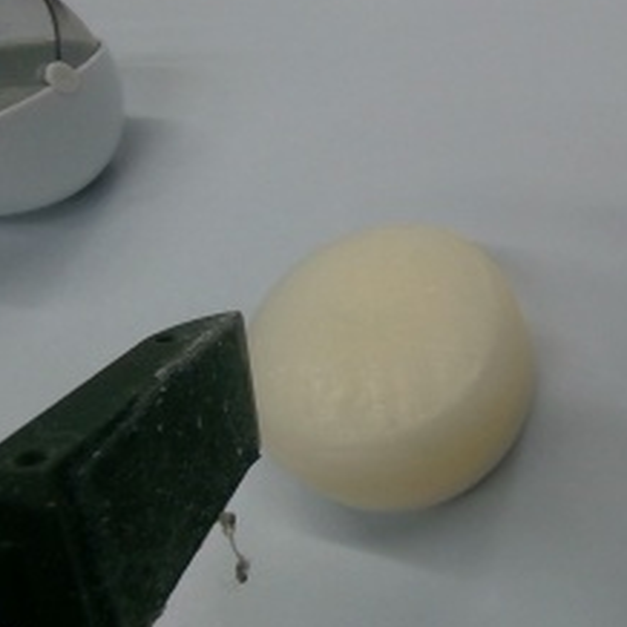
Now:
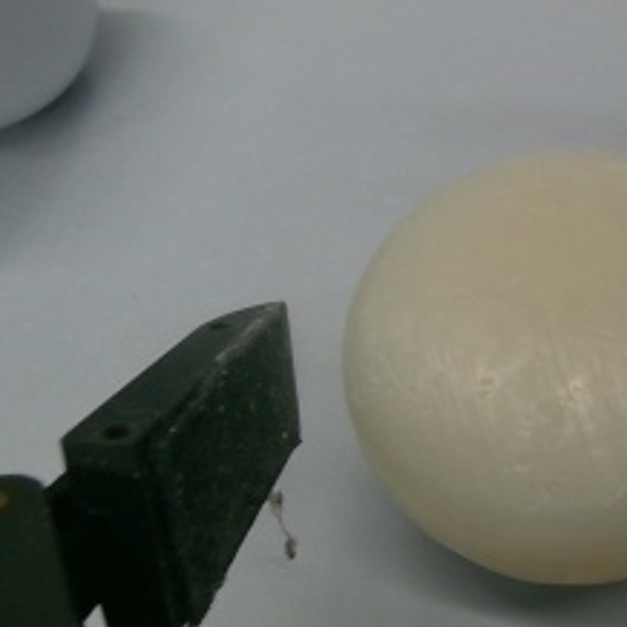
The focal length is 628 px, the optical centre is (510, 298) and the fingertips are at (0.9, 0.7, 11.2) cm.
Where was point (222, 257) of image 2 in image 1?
[195, 299]
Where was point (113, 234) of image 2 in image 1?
[120, 283]
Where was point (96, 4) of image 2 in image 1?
[123, 114]
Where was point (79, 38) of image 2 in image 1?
[107, 142]
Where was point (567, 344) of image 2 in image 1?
[371, 344]
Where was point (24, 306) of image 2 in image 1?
[51, 335]
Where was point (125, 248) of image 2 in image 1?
[127, 293]
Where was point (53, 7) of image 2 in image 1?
[89, 121]
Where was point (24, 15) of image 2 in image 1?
[68, 129]
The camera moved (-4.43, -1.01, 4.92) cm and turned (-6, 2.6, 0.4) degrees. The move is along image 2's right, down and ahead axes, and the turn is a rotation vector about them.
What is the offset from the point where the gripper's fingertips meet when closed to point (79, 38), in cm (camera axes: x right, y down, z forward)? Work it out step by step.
In image 1: (107, 142)
Lens distortion: small
Corrected for the turn = (107, 142) rotated by (6, -2.6, -0.4) degrees = (50, 67)
Disparity in x = 50 - 79 = -29 px
Pixels from centre = 50 - 510 = -460 px
Depth = (focal length · move right - pixels from centre · move ahead) / disparity = (628 · (-4.43) - (-460) · 4.92) / (-29) = (-2782.04 - (-2263.2)) / (-29) = -518.84 / (-29) = 17.9 cm
Right of the camera ≈ -12.5 cm
Down from the camera ≈ -7.5 cm
From the fingertips = (right, down, depth) - fingertips = (-12.5, -7.5, 17.9) - (0.9, 0.7, 11.2) = (-13.4, -8.2, 6.7) cm
Would closing now pinch that exact spot? no
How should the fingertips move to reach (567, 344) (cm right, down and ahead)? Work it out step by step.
In image 1: (371, 344)
Lens distortion: small
Corrected for the turn = (371, 344) rotated by (6, -2.6, -0.4) degrees = (341, 279)
Disparity in x = 341 - 567 = -226 px
Pixels from centre = 341 - 510 = -169 px
Depth = (focal length · move right - pixels from centre · move ahead) / disparity = (628 · (-4.43) - (-169) · 4.92) / (-226) = (-2782.04 - (-831.48)) / (-226) = -1950.56 / (-226) = 8.6 cm
Right of the camera = (x - centre x) · depth / focal length = (567 - 510) · 8.6 / 628 = 0.8 cm
Down from the camera = (y - centre y) · depth / focal length = (344 - 298) · 8.6 / 628 = 0.6 cm
From the fingertips = (right, down, depth) - fingertips = (0.8, 0.6, 8.6) - (0.9, 0.7, 11.2) = (-0.1, -0.1, -2.6) cm
Would closing now pinch that exact spot? yes
